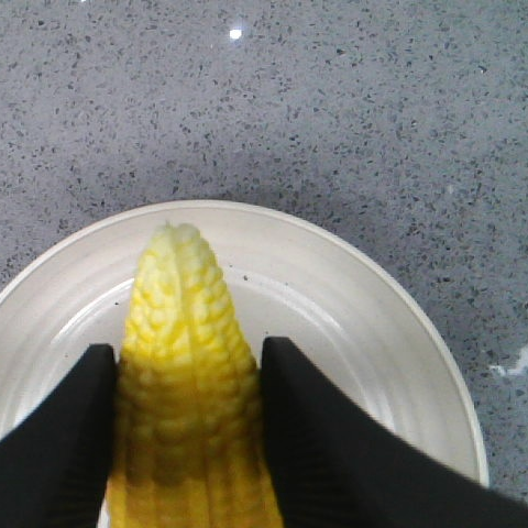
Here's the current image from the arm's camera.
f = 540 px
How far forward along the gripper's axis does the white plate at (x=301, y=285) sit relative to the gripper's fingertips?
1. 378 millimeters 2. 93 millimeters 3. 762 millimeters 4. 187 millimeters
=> 2.
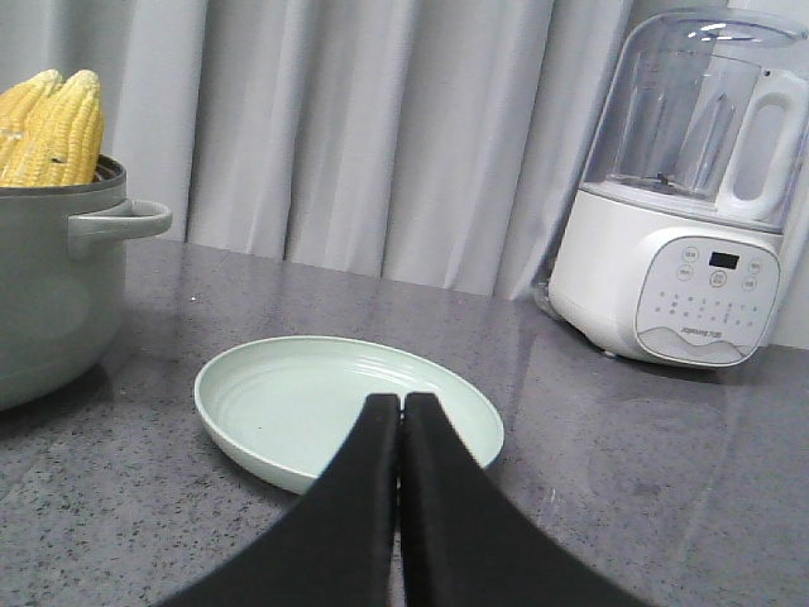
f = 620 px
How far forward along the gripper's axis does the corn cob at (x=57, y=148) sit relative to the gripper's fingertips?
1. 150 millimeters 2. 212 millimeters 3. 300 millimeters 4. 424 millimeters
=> 3.
